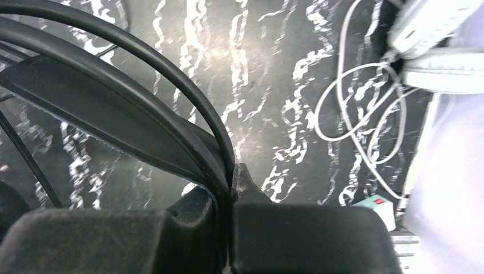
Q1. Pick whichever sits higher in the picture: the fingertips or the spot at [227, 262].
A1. The fingertips

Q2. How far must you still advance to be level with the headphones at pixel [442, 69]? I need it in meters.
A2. 0.182 meters

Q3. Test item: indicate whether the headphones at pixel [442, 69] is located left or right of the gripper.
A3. Right

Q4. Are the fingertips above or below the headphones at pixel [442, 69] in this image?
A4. Below

